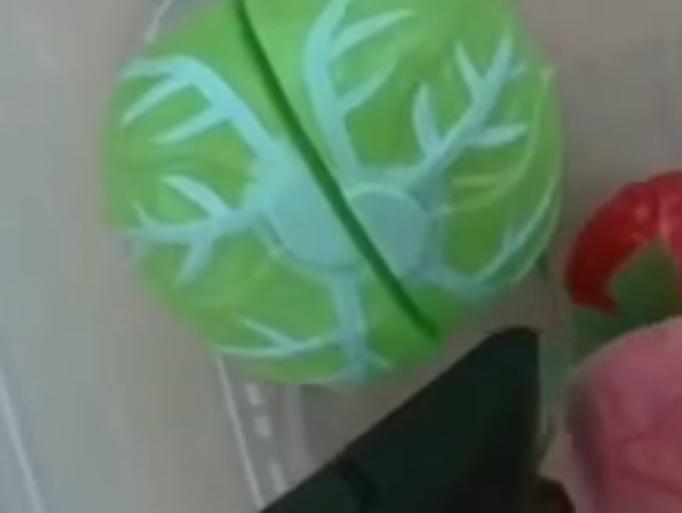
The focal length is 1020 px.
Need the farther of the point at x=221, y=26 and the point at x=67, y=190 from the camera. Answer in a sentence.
Of the point at x=221, y=26 and the point at x=67, y=190, the more distant from the viewpoint is the point at x=67, y=190.
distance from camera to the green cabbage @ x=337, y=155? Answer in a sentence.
The z-distance from the camera to the green cabbage @ x=337, y=155 is 10 centimetres.
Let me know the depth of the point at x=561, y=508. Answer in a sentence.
By my estimate, the point at x=561, y=508 is 10 centimetres from the camera.
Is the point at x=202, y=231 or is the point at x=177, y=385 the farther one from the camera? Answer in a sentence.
Of the point at x=202, y=231 and the point at x=177, y=385, the more distant from the viewpoint is the point at x=177, y=385.
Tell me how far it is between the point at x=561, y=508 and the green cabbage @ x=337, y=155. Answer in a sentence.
Taking depth into account, the point at x=561, y=508 and the green cabbage @ x=337, y=155 are 4 centimetres apart.
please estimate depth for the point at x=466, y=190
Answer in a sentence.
Along the camera's viewing axis, the point at x=466, y=190 is 11 centimetres out.
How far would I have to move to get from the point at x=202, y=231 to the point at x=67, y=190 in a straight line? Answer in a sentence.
A string stretched from the point at x=202, y=231 to the point at x=67, y=190 would measure 5 centimetres.
